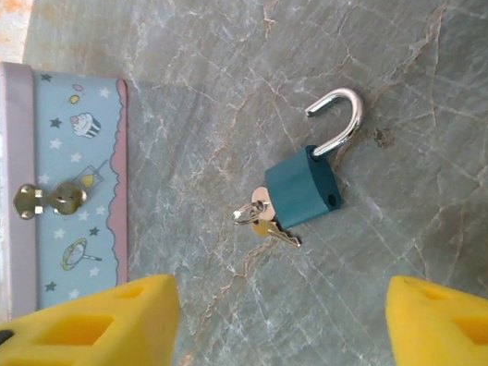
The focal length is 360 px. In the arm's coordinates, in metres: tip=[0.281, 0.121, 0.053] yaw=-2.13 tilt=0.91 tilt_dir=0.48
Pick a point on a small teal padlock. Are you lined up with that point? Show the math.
Small teal padlock: pixel (301, 192)
Spot straight below the gripper: (373, 259)
Gap right in the image: about -0.020 m
Gap up in the image: about 0.021 m
Image right, in the arm's axes = (cos(yaw), sin(yaw)) = (cos(-2.13), sin(-2.13)) = (-0.531, -0.848)
Image up, in the arm's axes = (-sin(yaw), cos(yaw)) = (0.848, -0.531)
Move = gap right * image right + gap up * image up = -0.020 * (-0.531, -0.848) + 0.021 * (0.848, -0.531) = (0.028, 0.006) m
Goal = tip + move = (0.281, 0.121) + (0.028, 0.006) = (0.309, 0.127) m
Length of the move = sqrt(0.028^2 + 0.006^2) = 0.029 m
Lined up (within 0.02 m)? 0.029 >= 0.02, so no
